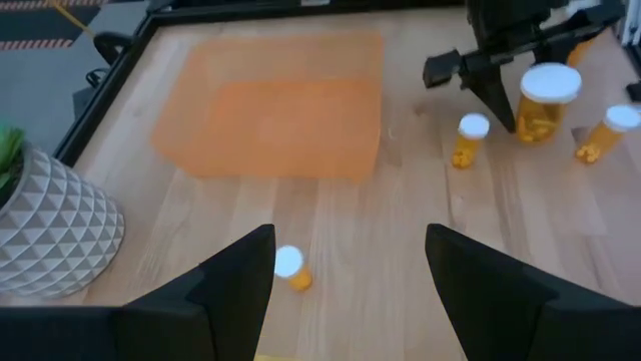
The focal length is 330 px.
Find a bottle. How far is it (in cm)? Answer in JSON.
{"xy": [551, 81], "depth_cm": 28.5}
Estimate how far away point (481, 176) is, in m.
0.349
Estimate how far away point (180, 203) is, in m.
0.388
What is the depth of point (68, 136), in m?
0.451
